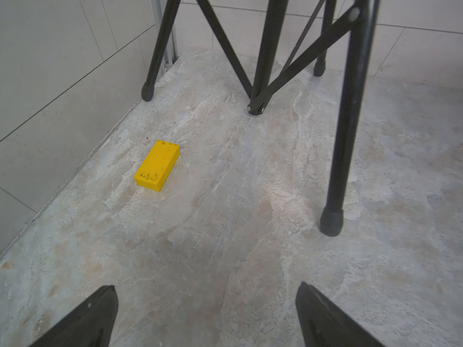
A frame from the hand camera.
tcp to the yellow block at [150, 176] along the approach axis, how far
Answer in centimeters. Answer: 13.3 centimeters
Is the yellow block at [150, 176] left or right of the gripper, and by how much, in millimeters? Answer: Left: 63 millimeters
